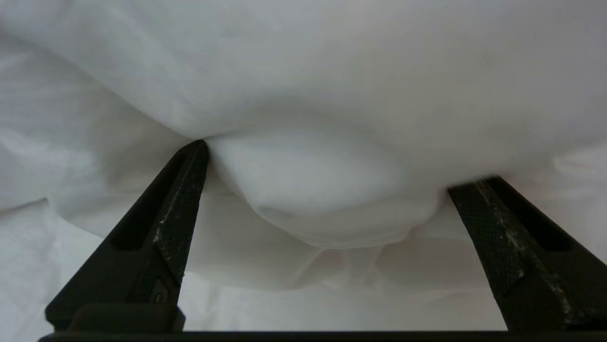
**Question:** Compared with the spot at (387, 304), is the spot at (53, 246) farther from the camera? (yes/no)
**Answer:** Yes

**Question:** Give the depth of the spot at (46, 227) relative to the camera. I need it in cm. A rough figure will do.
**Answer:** 35 centimeters

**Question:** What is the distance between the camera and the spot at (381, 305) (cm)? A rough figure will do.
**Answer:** 18 centimeters

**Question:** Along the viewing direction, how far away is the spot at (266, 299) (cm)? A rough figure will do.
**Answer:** 21 centimeters

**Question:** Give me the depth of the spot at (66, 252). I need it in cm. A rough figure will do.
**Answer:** 32 centimeters

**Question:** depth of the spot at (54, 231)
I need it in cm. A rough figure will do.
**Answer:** 34 centimeters

